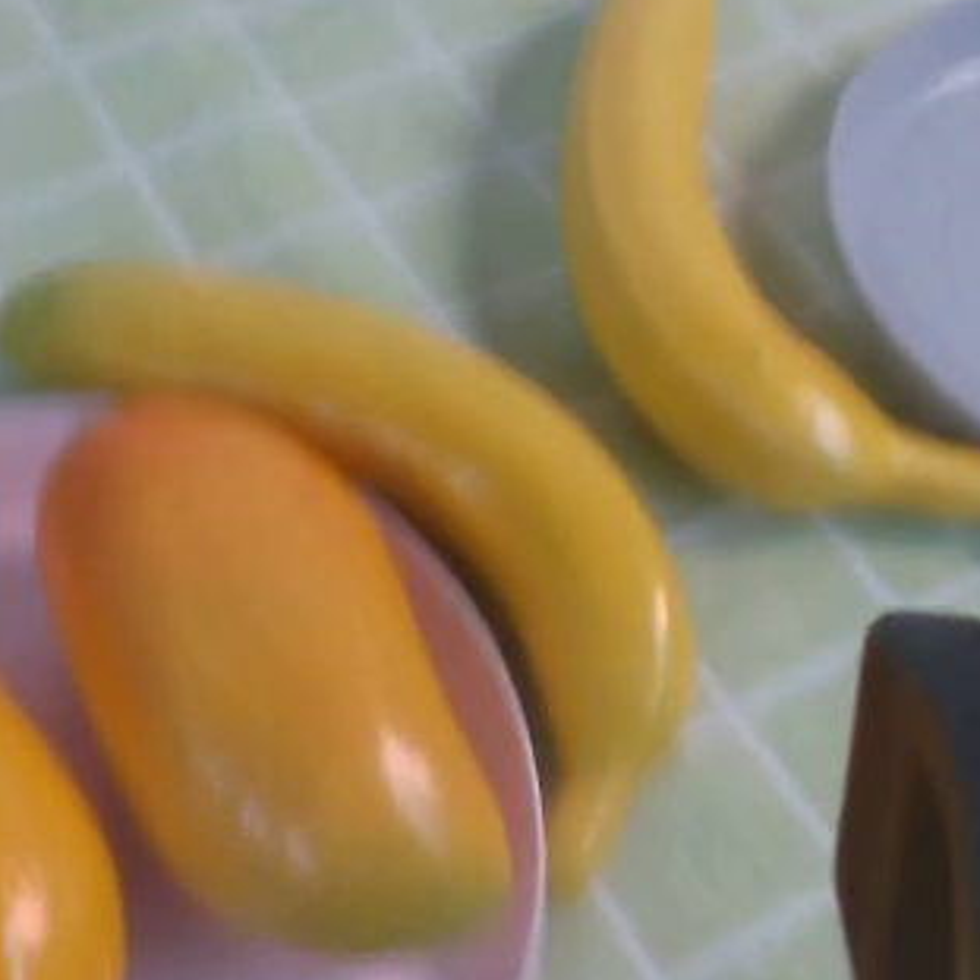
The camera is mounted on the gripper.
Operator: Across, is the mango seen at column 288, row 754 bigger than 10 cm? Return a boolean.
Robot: false
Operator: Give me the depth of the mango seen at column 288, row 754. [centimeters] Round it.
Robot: 33 cm, roughly.
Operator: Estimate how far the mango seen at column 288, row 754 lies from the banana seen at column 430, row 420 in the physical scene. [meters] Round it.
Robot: Somewhere around 0.09 m.
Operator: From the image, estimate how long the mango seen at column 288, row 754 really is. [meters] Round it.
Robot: 0.12 m.
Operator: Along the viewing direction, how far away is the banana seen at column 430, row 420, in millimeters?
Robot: Estimated at 399 mm.
